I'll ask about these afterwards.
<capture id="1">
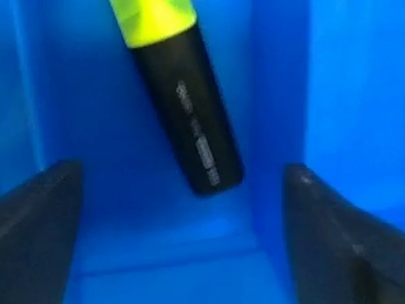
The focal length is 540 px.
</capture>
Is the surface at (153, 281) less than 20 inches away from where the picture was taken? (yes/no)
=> yes
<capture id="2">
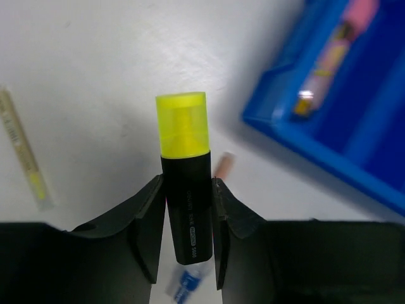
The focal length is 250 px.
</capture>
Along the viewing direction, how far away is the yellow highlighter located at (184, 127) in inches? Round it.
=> approx. 5 inches
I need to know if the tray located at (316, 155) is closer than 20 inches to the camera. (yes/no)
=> yes
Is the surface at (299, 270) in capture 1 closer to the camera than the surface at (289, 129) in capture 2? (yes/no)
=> yes
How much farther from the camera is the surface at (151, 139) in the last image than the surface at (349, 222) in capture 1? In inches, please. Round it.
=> 6 inches
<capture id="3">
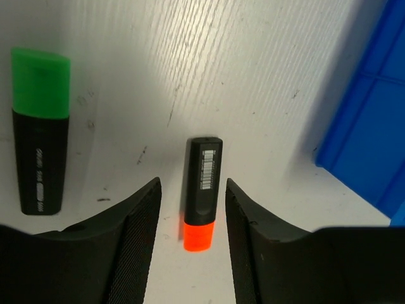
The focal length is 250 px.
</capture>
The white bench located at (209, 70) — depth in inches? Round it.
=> approx. 6 inches
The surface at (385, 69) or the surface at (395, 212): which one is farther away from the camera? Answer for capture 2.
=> the surface at (395, 212)
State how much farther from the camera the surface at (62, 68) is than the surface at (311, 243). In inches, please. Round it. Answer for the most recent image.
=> approx. 3 inches
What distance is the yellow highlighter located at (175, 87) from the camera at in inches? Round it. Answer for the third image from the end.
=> approx. 8 inches
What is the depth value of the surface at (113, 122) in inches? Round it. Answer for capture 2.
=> approx. 9 inches
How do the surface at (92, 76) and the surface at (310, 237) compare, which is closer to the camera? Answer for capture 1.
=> the surface at (310, 237)
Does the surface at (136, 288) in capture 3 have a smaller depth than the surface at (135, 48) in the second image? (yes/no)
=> yes
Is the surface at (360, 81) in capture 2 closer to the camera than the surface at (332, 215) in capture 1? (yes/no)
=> no
